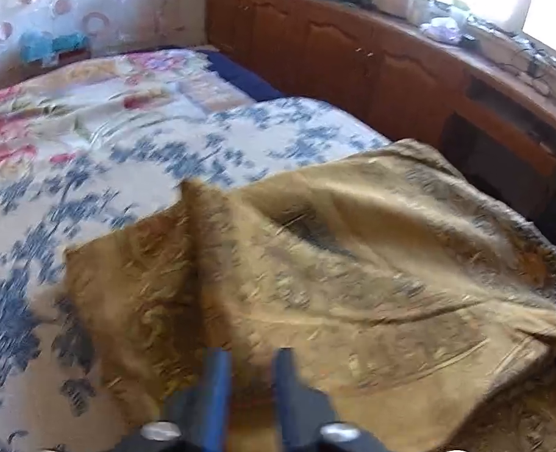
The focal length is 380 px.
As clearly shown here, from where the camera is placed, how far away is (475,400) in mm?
123

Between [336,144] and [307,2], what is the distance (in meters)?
1.307

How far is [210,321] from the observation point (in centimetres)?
13.4

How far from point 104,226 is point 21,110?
86.6 cm

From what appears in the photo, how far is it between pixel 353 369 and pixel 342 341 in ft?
0.045

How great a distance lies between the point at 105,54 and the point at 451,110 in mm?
1503

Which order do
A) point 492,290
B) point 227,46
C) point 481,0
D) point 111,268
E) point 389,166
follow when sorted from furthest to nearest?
point 227,46
point 481,0
point 389,166
point 492,290
point 111,268

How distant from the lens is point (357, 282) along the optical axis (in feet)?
0.596

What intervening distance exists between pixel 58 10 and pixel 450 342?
1840 mm

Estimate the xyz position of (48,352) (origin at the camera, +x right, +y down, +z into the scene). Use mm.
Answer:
(-109, 58, 148)

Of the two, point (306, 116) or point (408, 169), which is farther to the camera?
point (306, 116)

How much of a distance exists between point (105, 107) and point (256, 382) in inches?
35.66

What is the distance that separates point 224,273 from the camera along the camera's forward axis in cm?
14.7

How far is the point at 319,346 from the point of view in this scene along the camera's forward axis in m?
0.142

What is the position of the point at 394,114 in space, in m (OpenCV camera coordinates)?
(0.415, -0.401, 1.266)

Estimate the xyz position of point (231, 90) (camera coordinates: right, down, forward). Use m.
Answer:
(-0.124, -0.385, 1.017)

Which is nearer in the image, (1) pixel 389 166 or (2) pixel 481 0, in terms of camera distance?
(1) pixel 389 166

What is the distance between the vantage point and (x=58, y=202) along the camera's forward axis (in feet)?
0.718

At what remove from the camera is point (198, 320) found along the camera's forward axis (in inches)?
5.61

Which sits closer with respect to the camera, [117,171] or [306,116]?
[117,171]

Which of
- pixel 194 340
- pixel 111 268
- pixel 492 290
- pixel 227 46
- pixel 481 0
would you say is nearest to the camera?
pixel 194 340

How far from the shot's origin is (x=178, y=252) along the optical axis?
164mm

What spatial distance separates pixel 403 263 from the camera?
21.1 centimetres
